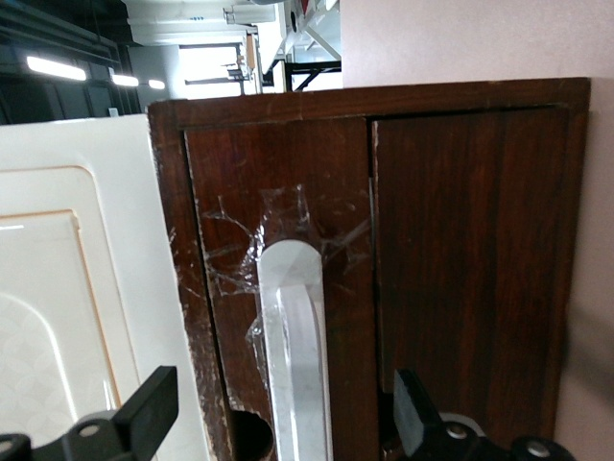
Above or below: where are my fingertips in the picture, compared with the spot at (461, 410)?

above

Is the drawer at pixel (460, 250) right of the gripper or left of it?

right

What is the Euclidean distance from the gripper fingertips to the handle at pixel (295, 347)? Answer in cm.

about 1.5 cm

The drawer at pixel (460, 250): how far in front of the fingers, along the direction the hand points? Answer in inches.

about 1.3 in

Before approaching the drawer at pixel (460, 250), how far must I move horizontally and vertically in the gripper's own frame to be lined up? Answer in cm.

right 8.9 cm, then up 4.0 cm

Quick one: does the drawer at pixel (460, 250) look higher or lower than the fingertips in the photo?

higher

